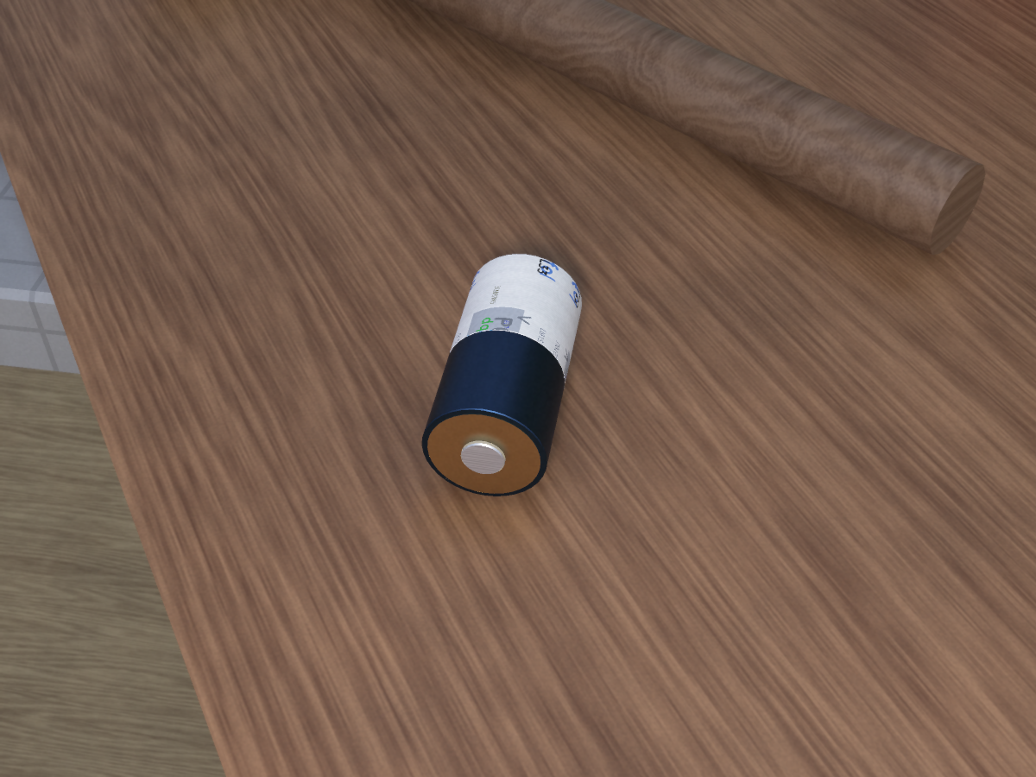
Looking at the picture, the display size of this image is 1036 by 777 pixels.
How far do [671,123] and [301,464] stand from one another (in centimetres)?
15.3

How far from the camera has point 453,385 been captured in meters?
0.248

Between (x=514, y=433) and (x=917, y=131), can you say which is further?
(x=917, y=131)

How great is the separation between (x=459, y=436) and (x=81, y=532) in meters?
1.027

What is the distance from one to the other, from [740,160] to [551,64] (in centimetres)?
6.9

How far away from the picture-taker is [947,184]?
298mm

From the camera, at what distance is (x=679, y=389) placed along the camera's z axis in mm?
281

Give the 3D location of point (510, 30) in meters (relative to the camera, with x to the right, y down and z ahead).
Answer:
(-0.002, -0.108, 0.371)

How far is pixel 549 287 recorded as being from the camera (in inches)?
10.57

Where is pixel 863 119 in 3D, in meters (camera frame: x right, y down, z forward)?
(0.089, -0.069, 0.315)

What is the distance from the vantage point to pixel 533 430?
242mm

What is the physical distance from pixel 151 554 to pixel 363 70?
19.0cm

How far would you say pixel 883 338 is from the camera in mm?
293

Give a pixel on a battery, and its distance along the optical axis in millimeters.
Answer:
(504, 377), 246 millimeters

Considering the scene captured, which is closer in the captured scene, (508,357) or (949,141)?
(508,357)

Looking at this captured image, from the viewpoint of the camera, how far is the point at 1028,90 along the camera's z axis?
374mm

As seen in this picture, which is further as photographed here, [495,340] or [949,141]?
[949,141]

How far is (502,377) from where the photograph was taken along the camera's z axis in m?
0.246
